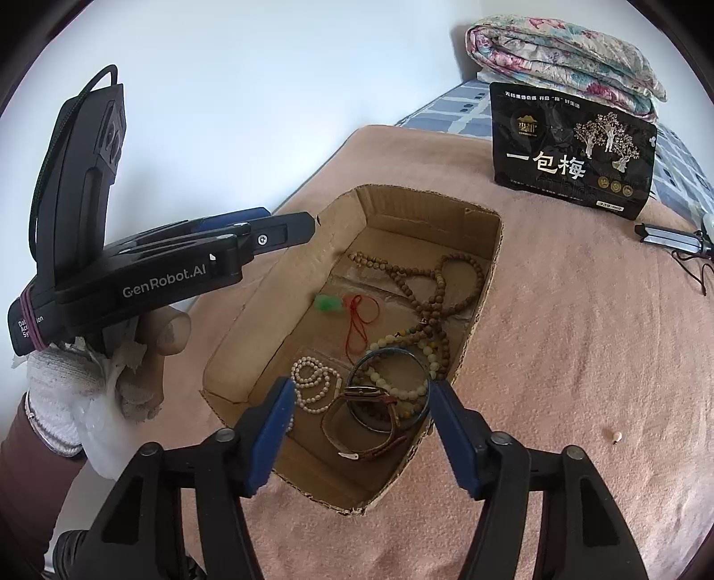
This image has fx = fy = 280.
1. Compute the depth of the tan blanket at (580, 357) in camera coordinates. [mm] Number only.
181
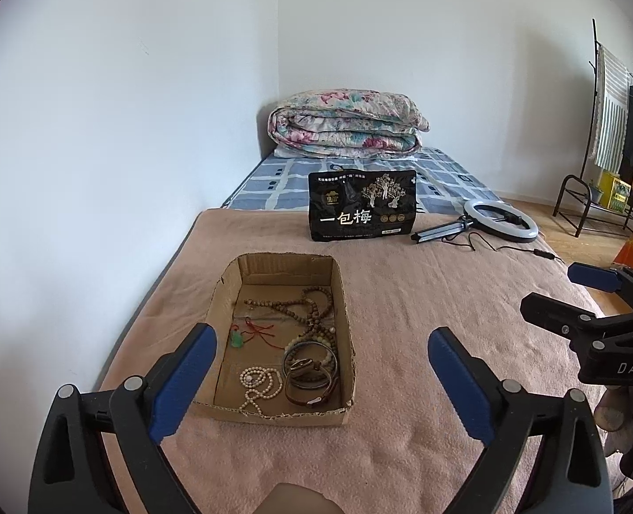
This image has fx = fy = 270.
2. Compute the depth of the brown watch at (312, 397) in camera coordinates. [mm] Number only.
295
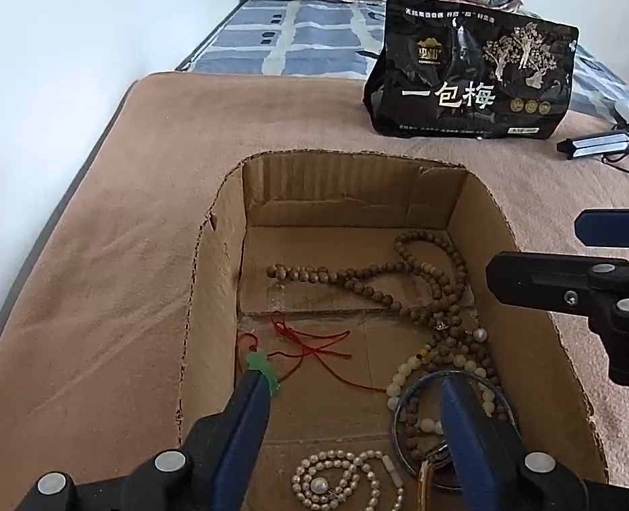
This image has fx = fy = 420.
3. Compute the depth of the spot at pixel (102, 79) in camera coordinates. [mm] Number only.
390
